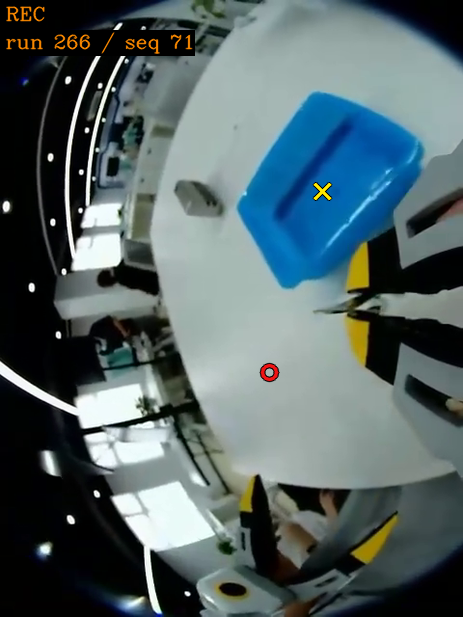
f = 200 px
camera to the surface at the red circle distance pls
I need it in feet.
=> 1.0 ft.
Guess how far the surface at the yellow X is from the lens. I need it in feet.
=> 0.6 ft.
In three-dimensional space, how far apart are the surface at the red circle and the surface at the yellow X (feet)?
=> 0.8 ft.
